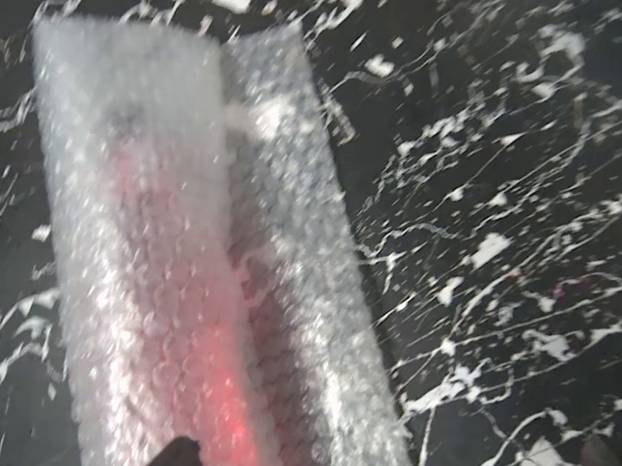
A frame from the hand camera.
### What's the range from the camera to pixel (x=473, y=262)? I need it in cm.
The depth is 23.0 cm.

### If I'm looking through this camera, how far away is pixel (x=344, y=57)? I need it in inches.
I'd say 10.5 in.

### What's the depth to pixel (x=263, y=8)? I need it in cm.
It's about 28.5 cm away.

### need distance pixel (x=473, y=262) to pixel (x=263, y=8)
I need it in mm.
roughly 187 mm

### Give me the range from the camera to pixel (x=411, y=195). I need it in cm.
It's roughly 24.3 cm from the lens.

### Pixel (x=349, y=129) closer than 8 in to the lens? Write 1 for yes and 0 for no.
0

